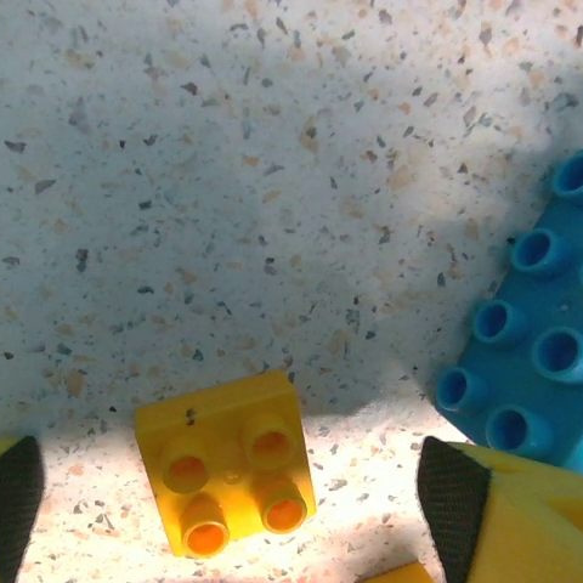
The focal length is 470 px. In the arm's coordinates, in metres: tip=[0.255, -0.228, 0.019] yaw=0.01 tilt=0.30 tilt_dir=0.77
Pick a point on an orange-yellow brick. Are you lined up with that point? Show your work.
Orange-yellow brick: at (221, 448)
Where the gripper would land: (229, 464)
Gap right in the picture ≈ -0.002 m
Gap up in the picture ≈ 0.005 m
Picture right, in the arm's axes = (cos(yaw), sin(yaw)) = (cos(0.01), sin(0.01)) = (1.000, 0.010)
Picture up, in the arm's axes = (-sin(yaw), cos(yaw)) = (-0.010, 1.000)
Move = gap right × picture right + gap up × picture up = -0.002 × (1.000, 0.010) + 0.005 × (-0.010, 1.000) = (-0.002, 0.005) m
New position = tip + move = (0.255, -0.228) + (-0.002, 0.005) = (0.253, -0.223) m
Distance to move = √((-0.002)² + 0.005²) = 0.005 m
Lined up (within 0.02 m)? 0.005 < 0.02, so yes
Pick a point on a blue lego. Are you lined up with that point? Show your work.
Blue lego: at (527, 391)
Where the gripper would land: (229, 464)
Gap right in the picture ≈ 0.054 m
Gap up in the picture ≈ 0.016 m
Picture right, in the arm's axes = (cos(yaw), sin(yaw)) = (cos(0.01), sin(0.01)) = (1.000, 0.010)
Picture up, in the arm's axes = (-sin(yaw), cos(yaw)) = (-0.010, 1.000)
Move = gap right × picture right + gap up × picture up = 0.054 × (1.000, 0.010) + 0.016 × (-0.010, 1.000) = (0.054, 0.017) m
New position = tip + move = (0.255, -0.228) + (0.054, 0.017) = (0.309, -0.211) m
Distance to move = √(0.054² + 0.017²) = 0.057 m
Lined up (within 0.02 m)? 0.057 ≥ 0.02, so no
